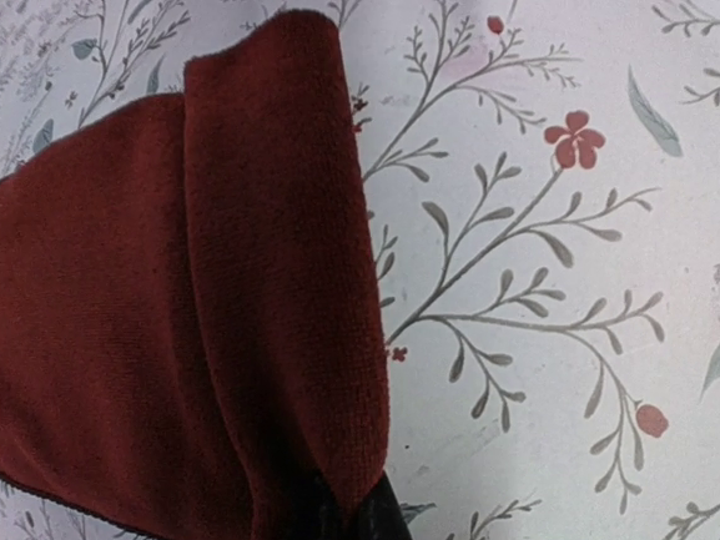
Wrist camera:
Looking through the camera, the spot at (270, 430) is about nine centimetres away.
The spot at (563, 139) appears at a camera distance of eleven centimetres.
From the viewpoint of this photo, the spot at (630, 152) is ten centimetres away.
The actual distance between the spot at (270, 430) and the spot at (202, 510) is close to four centimetres.
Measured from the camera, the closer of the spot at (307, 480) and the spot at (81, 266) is the spot at (307, 480).
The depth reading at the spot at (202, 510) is ten centimetres.
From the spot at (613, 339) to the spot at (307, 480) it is eight centimetres.
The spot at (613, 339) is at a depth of nine centimetres.
